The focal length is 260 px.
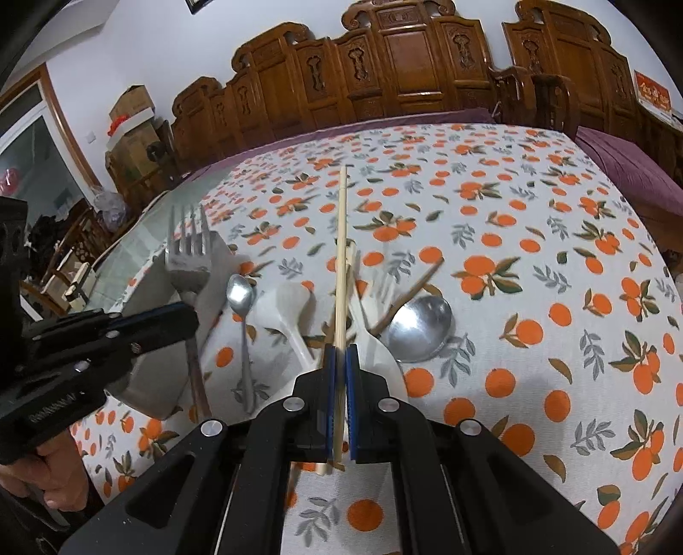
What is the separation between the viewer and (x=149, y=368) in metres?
0.170

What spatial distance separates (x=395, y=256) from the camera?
235 mm

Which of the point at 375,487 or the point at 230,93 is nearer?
the point at 375,487

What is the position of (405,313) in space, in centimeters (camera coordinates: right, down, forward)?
(4.2, 1.6, 16.4)

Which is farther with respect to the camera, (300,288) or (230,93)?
(230,93)

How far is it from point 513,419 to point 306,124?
1.416m

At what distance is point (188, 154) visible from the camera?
155.2 centimetres

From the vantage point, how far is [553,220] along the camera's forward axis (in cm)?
20.2

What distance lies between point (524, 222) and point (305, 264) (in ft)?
0.762

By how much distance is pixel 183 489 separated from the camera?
4.1cm

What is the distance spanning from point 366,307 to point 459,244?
105 mm

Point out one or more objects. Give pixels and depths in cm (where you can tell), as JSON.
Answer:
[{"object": "light wooden chopstick", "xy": [341, 256]}, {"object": "orange-print tablecloth", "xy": [512, 239], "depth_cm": 20.5}]

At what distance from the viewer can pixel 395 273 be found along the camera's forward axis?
0.221m

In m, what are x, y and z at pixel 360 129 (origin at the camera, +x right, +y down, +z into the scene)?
(0.084, -0.649, 0.931)

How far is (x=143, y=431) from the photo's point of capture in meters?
0.179

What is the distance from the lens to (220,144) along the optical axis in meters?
1.418

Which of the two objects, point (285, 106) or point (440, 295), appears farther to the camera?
point (285, 106)

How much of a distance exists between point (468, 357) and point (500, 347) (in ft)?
0.080
